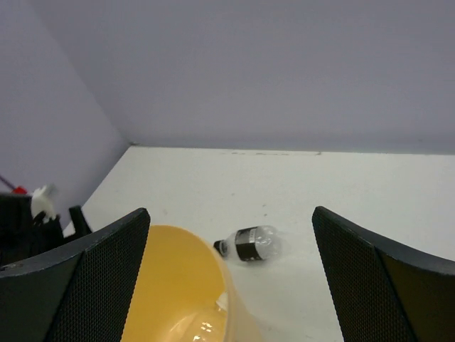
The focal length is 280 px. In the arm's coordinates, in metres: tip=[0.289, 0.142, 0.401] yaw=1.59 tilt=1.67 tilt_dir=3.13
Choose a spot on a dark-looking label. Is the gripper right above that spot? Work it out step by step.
Dark-looking label: pixel (250, 244)
Spot straight below the gripper: below the image
Offset right in the image ≈ -0.069 m
Offset up in the image ≈ 0.185 m
Image right, in the arm's axes = (cos(yaw), sin(yaw)) = (cos(1.59), sin(1.59)) = (-0.019, 1.000)
Image up, in the arm's axes = (-sin(yaw), cos(yaw)) = (-1.000, -0.019)
Move = offset right × image right + offset up × image up = -0.069 × (-0.019, 1.000) + 0.185 × (-1.000, -0.019) = (-0.184, -0.073) m
Target = tip + move = (0.289, 0.142) + (-0.184, -0.073) = (0.105, 0.069) m
Length of the move = √((-0.184)² + (-0.073)²) = 0.198 m
Lined up (within 0.02 m)? 0.198 ≥ 0.02, so no
